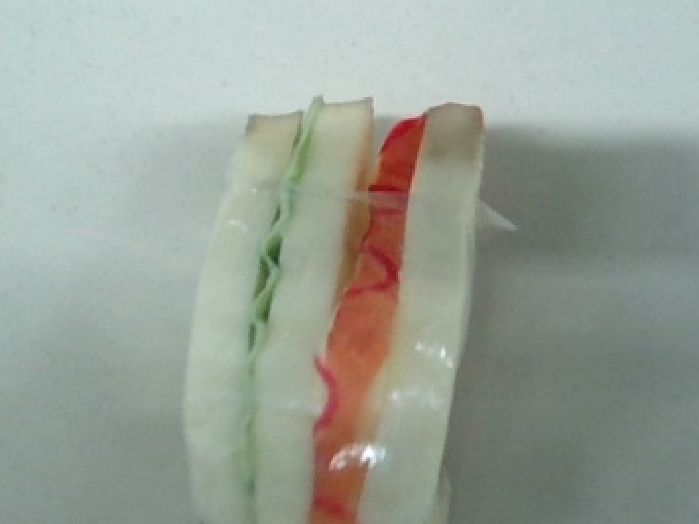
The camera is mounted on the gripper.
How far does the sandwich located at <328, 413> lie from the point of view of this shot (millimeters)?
Roughly 121 millimeters
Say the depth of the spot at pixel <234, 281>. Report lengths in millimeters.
Roughly 131 millimeters
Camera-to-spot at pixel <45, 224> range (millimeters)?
Roughly 208 millimeters
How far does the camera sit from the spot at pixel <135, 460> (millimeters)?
Roughly 229 millimeters
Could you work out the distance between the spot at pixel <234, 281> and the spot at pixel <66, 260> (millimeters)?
Roughly 98 millimeters
